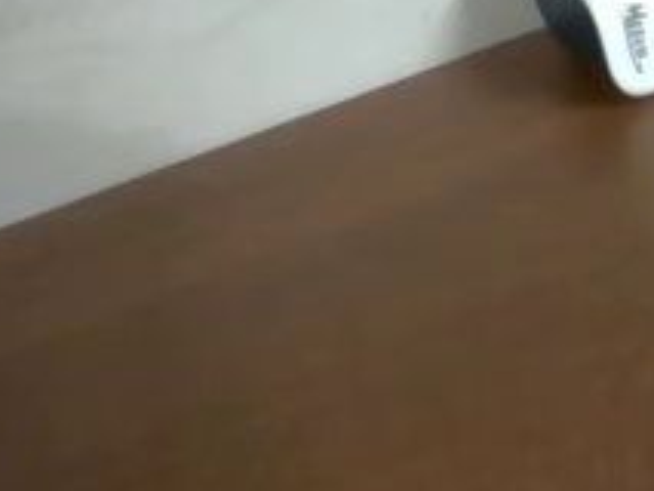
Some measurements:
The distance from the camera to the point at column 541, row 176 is 48.3 cm.
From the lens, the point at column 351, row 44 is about 61.9 cm away.
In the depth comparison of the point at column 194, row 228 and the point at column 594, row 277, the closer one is the point at column 594, row 277.
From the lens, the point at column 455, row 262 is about 44.7 cm away.
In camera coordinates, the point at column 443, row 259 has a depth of 45.3 cm.
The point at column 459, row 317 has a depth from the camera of 41.5 cm.
